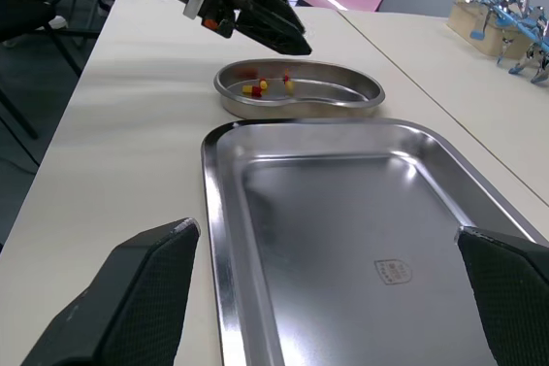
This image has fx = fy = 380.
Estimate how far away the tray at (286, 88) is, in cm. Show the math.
Physical size ≈ 17.4 cm
Opposite edges: (216, 88), (381, 88)
Apparent size = 381 - 216 = 165 px
Distance = focal length · physical size / apparent size = 380 · 17.4 / 165 = 40.1 cm
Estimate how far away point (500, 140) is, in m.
0.398
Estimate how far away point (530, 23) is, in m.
0.550
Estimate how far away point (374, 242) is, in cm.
25.6
